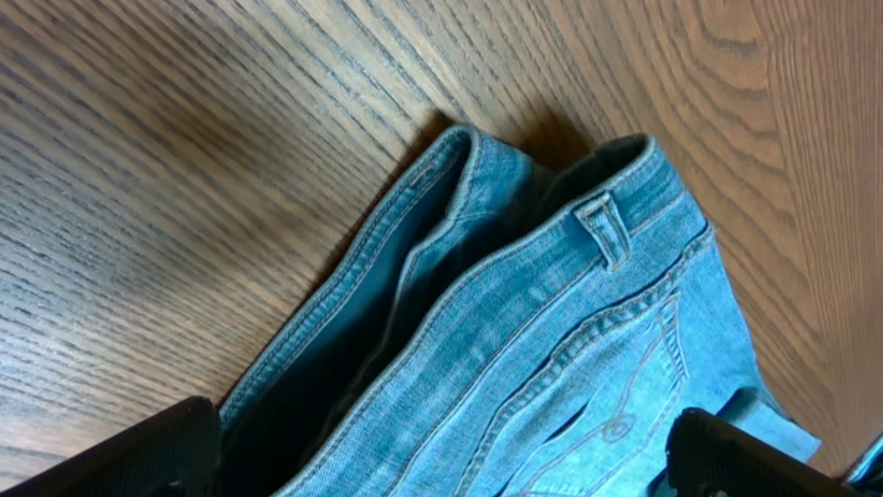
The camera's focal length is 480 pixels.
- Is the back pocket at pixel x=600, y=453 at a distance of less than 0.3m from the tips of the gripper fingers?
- yep
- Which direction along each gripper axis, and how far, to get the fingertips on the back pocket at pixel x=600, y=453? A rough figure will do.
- right by 9cm, down by 16cm, forward by 14cm
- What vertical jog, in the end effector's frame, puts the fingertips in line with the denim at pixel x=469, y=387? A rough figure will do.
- down by 5cm
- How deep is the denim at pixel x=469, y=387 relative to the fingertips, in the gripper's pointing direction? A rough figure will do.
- 7cm
